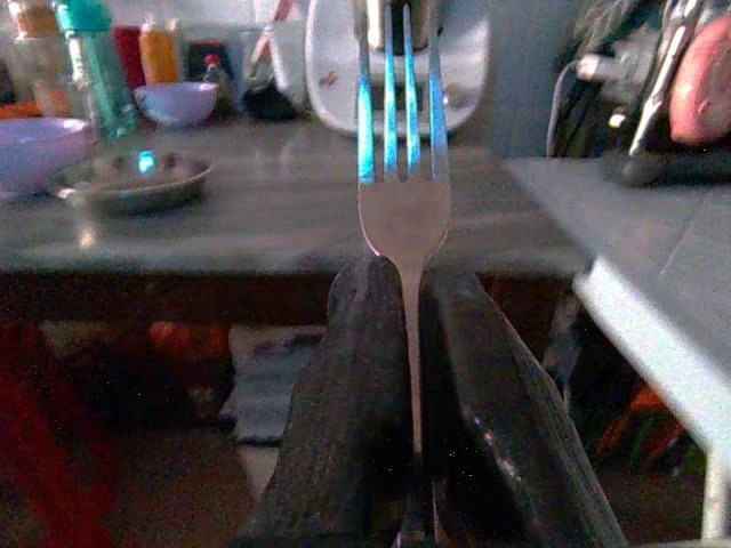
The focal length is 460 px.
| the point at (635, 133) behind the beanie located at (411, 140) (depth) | Can't see any beanie |
| metal fork in view | Y |
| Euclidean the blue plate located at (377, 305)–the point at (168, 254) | Not in this picture |
| Euclidean distance the point at (102, 90) to the point at (41, 80) | 7.7 cm |
